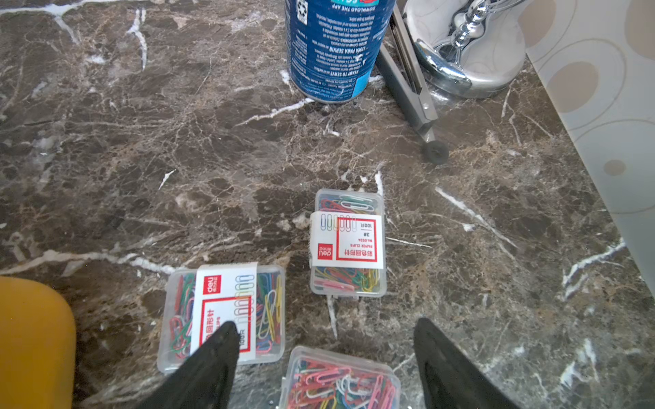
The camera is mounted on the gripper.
Input: How far apart are the jaw tips and the blue-labelled can at pixel (336,45) in centimetres? No need to be exact. Answer in a sentence.
Output: It measures 17 centimeters.
Input: Please report the distance between the fingertips and the box at pixel (340,379). Report lengths in centimetres. No need to be exact. Tell me briefly.
Output: 6 centimeters from the fingertips.
